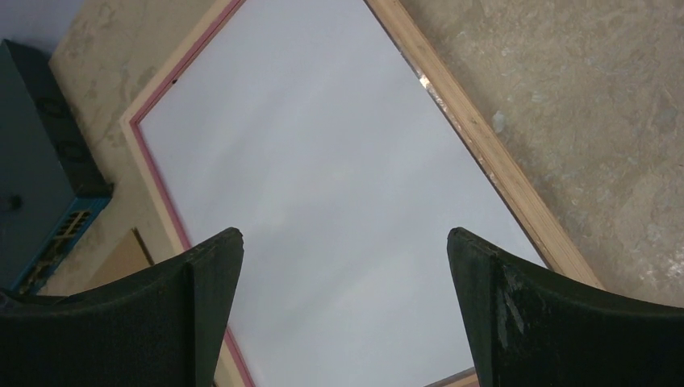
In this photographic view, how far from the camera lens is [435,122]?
28.0cm

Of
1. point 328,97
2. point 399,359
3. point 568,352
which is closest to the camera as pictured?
point 568,352

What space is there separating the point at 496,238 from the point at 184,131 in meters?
0.348

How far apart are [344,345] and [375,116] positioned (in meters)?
0.207

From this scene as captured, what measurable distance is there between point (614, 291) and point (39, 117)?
2.147 ft

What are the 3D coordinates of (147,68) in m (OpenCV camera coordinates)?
(-0.249, -0.162, 0.429)

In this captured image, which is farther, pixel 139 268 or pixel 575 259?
pixel 139 268

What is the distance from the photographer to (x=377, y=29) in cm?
29.9

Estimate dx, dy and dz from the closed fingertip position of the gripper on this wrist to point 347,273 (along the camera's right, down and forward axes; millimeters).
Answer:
(0, 52, 167)

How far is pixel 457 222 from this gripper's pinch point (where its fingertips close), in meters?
0.153

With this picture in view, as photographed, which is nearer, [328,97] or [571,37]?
[571,37]

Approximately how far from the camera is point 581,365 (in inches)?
2.57

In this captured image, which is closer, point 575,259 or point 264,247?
point 575,259

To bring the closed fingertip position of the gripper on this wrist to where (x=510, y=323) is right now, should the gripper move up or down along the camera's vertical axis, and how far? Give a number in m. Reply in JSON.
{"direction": "down", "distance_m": 0.018}

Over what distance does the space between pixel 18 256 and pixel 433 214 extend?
0.582 metres

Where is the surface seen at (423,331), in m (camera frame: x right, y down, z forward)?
(0.061, 0.109, 0.288)

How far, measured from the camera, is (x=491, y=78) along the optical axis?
26.2cm

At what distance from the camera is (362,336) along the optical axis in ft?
1.021

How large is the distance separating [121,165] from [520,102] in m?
0.470

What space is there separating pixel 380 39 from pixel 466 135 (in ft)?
0.370

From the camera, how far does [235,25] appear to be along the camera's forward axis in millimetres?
366

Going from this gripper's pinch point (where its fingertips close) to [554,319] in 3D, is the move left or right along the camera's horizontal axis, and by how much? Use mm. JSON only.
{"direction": "right", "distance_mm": 45}

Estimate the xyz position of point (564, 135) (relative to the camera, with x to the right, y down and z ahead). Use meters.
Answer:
(0.151, -0.045, 0.243)

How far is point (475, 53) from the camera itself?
266 mm

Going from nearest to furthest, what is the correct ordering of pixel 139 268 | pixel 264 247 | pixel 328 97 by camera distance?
pixel 328 97 < pixel 264 247 < pixel 139 268

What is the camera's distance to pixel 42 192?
459mm

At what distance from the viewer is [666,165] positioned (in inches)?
8.63
